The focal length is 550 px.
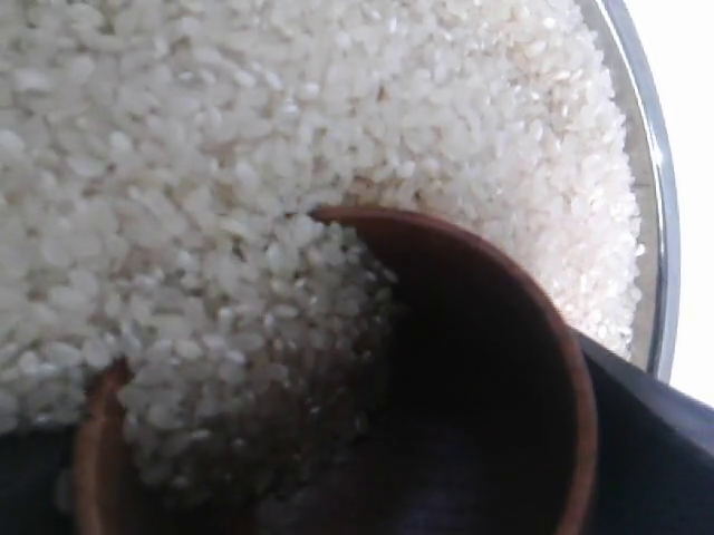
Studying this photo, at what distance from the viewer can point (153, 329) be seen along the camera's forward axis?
0.281 feet

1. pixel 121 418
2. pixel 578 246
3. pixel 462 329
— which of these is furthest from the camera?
pixel 578 246

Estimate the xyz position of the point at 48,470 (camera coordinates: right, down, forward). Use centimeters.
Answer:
(-3.9, 2.8, 7.0)

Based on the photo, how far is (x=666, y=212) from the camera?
15.6cm

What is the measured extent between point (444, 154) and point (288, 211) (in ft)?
0.12

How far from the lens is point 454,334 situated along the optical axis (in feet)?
0.36

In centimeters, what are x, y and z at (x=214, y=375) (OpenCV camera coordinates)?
(-2.3, 2.1, 8.9)

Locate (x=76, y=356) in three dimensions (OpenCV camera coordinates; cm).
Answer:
(-4.1, 1.6, 8.1)

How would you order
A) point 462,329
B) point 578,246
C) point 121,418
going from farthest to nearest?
point 578,246 → point 462,329 → point 121,418

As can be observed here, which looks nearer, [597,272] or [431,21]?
[431,21]

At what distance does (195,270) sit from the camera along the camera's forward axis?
9.0cm

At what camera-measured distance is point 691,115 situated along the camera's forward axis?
20.3 centimetres

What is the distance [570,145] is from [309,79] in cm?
6.7

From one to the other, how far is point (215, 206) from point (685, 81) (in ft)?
0.61

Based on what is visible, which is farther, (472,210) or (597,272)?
(597,272)

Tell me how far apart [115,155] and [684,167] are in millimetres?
198

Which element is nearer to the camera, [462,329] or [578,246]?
[462,329]

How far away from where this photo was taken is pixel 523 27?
0.413 ft

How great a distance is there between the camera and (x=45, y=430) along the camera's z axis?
0.08 m

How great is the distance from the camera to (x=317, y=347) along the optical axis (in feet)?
0.32

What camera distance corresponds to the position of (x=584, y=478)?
7.2cm
